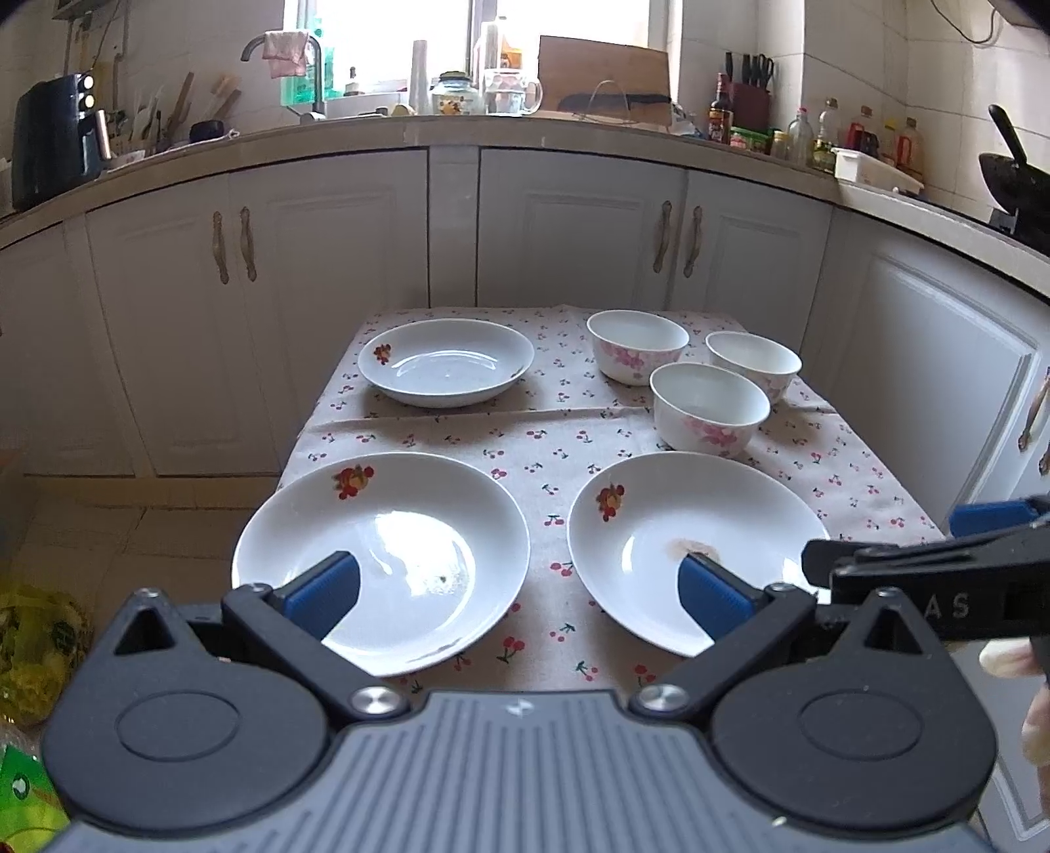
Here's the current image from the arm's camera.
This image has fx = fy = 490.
(1) Moving the separate white bowl at pixel (621, 356) horizontally to reach the white plate at pixel (435, 534): right or left?
Solution: Left.
(2) Is the separate white bowl at pixel (621, 356) narrow enough for the fingers, given they open to 4 centimetres? Write 1 for yes and 0 for no.
Solution: 0
(3) The separate white bowl at pixel (621, 356) is fixed. To meet it, should the white plate at pixel (435, 534) go farther from the camera or closer to the camera? Reply with one of those two words.
Solution: Farther.
(4) Which way does the separate white bowl at pixel (621, 356) have to go in the picture to reach the white plate at pixel (435, 534)? Up or down?
Solution: Down.
